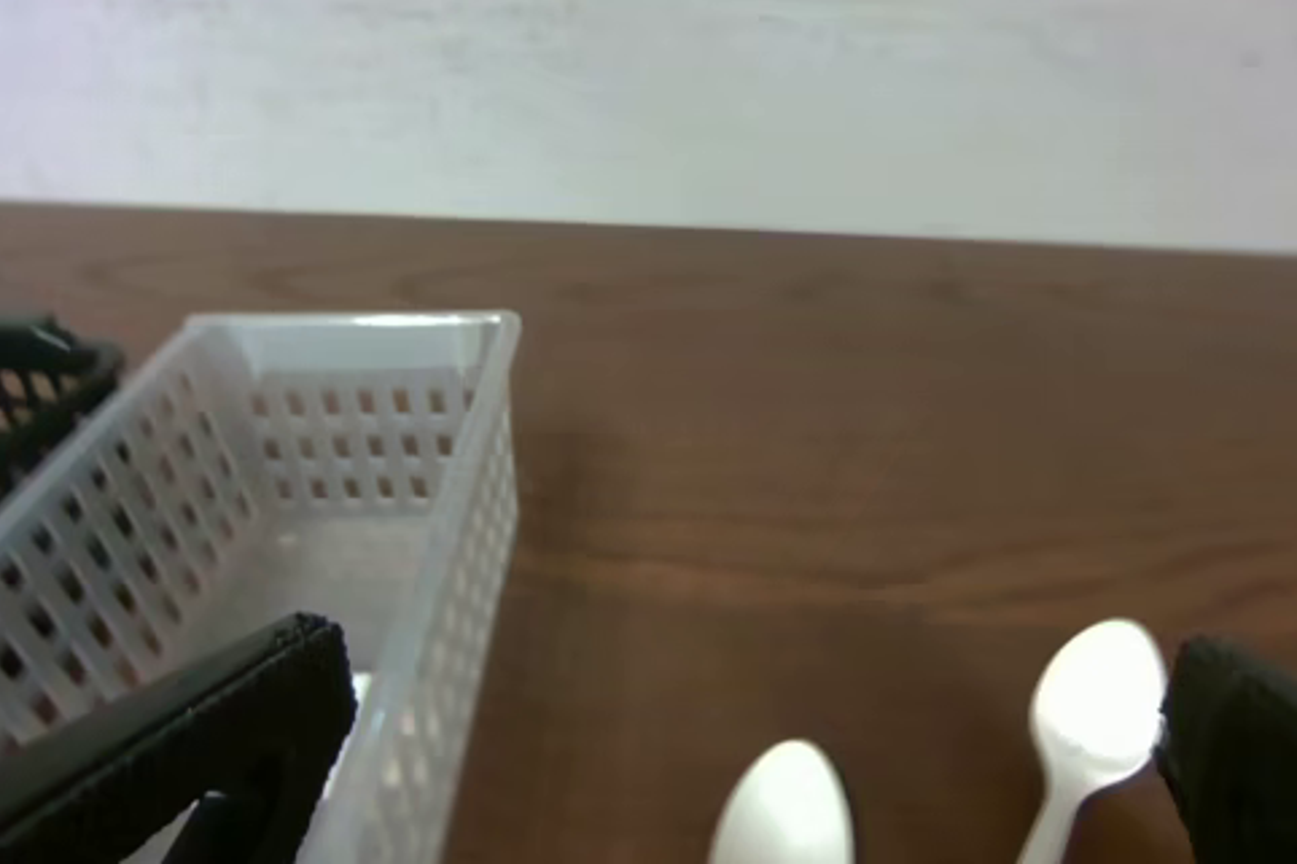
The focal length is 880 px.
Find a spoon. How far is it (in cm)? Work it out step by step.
Position in the image: (1101, 685)
Edges: (1034, 738), (1150, 746)
Size in the image = √((1150 − 1034)² + (746 − 738)²) = 116 px
Real size ≈ 3.5 cm
Depth = focal length × real size / size in the image = 880 × 3.5 / 116 = 26.6 cm
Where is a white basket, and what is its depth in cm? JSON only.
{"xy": [283, 483], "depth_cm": 35.6}
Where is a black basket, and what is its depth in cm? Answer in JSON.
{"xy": [1, 380], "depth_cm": 31.8}
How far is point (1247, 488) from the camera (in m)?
0.390
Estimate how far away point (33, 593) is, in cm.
25.4
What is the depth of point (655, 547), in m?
0.354
